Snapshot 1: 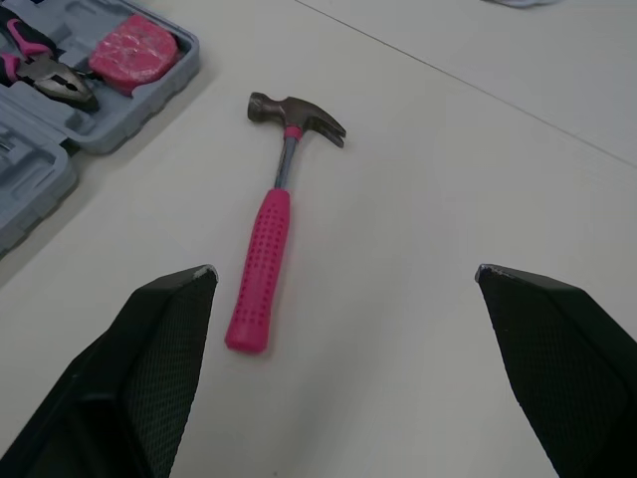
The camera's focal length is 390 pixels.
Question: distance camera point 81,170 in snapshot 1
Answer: ~260 millimeters

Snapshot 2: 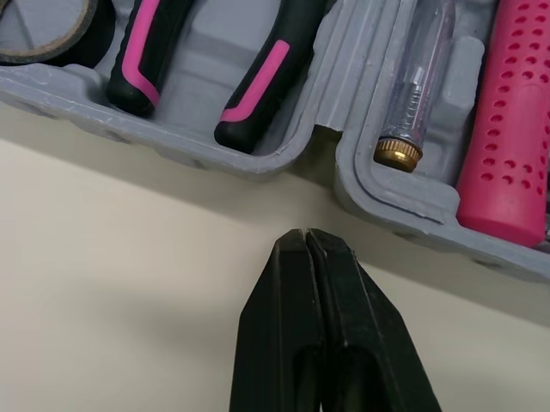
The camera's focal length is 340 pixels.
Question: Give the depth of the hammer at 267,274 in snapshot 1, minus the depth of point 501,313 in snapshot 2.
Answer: 122 millimeters

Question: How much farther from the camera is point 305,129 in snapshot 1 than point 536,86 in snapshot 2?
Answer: 180 millimeters

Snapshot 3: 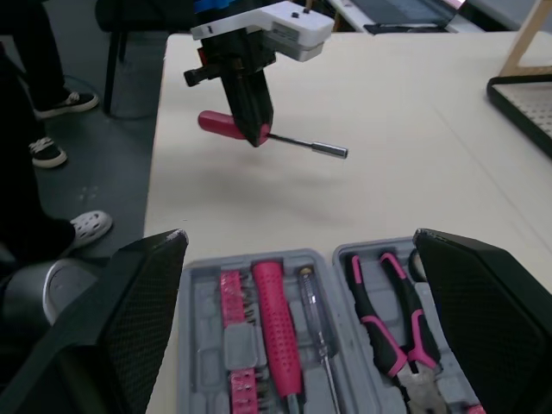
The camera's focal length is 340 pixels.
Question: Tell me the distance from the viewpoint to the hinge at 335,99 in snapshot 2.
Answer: ~93 millimeters

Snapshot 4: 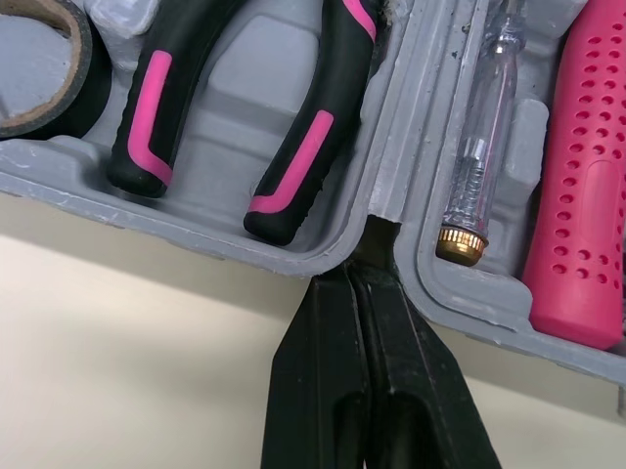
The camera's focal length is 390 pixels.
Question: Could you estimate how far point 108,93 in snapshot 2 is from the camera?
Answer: ~97 millimeters

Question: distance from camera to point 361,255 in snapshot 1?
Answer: ~249 millimeters

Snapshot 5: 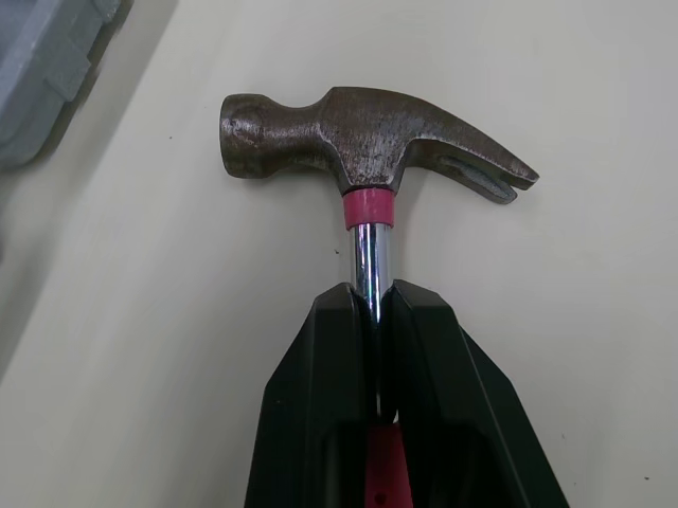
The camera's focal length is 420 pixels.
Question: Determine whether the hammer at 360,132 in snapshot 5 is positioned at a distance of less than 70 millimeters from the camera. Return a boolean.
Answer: False

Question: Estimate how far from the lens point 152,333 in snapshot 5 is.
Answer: ~106 millimeters

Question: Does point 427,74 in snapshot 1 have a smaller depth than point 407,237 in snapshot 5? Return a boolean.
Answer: False

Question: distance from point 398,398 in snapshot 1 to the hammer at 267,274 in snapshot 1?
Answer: ~102 millimeters

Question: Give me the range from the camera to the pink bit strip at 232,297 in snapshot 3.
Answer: ~261 millimeters

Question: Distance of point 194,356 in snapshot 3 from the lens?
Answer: ~238 millimeters

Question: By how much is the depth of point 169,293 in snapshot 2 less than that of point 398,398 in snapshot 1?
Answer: 114 millimeters

